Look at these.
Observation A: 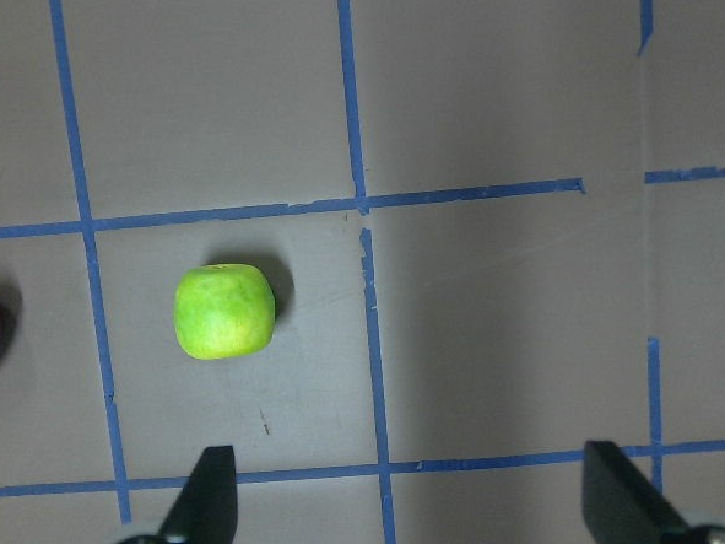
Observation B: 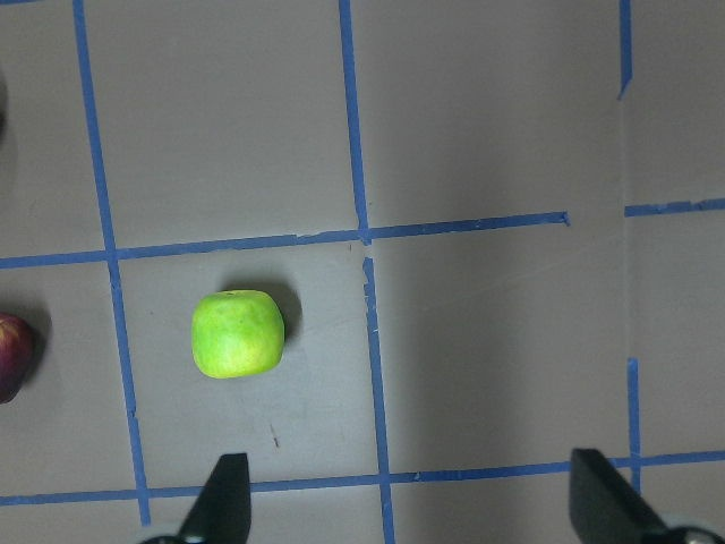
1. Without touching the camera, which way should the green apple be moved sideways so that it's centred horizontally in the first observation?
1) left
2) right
2
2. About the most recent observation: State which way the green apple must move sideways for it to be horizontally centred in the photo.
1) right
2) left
1
